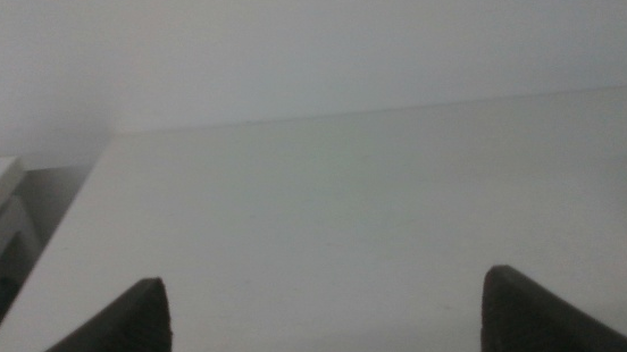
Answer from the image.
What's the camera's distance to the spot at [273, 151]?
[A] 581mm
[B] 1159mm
A
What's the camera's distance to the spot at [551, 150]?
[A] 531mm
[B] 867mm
A
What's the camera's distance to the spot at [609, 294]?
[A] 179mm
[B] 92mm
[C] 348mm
C
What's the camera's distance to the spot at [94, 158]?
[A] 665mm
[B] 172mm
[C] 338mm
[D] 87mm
A
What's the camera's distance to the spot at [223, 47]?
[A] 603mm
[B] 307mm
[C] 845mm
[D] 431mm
A
